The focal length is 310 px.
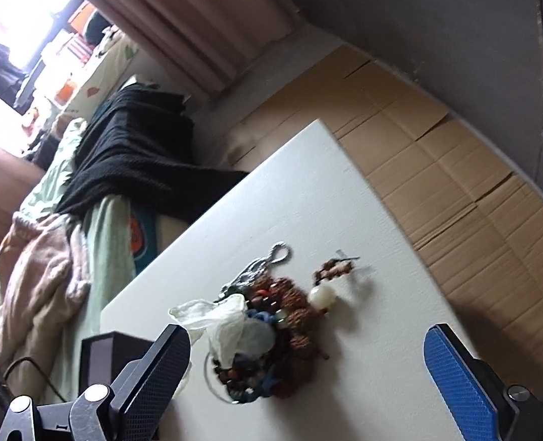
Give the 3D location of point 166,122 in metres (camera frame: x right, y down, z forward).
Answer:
(-0.402, -0.370, 1.089)

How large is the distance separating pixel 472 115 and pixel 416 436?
729 millimetres

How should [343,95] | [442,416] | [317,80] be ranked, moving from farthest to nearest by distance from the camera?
1. [317,80]
2. [343,95]
3. [442,416]

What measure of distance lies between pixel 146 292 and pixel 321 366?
264mm

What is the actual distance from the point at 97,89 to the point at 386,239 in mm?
1732

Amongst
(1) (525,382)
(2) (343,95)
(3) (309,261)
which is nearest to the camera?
(3) (309,261)

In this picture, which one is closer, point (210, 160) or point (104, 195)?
point (104, 195)

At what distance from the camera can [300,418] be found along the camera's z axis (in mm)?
184

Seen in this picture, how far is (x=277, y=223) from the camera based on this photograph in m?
0.278

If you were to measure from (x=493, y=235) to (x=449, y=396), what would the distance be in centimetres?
59.3

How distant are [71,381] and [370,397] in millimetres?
545

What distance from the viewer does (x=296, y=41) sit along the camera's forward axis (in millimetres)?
1380

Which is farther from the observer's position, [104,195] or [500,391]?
[104,195]

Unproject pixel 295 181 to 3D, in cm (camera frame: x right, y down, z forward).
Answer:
(2.2, -3.6, 28.6)

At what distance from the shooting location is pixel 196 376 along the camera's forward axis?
26.2 cm

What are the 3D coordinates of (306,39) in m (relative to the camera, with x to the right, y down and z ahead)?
(0.149, -0.897, 1.339)

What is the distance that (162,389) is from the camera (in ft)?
0.277

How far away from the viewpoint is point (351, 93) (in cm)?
97.3

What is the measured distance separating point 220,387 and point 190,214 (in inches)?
26.84

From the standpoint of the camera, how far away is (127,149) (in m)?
0.827

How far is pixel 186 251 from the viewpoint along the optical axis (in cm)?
35.0

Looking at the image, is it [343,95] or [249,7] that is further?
[249,7]

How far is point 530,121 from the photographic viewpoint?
39.3cm
